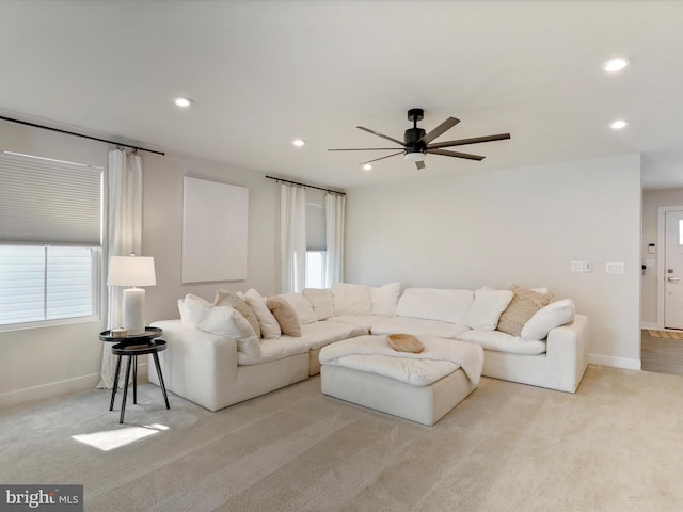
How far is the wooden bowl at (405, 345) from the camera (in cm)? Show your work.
Endpoints: (387, 341), (423, 345)
Physical size ≈ 32.4 cm
Size in pixels = √((423 − 387)² + (345 − 341)²) = 36 px
Focal length ≈ 380 px
Distance from the camera = focal length × physical size ÷ size in pixels = 380 × 32.4 ÷ 36 = 342.0 cm
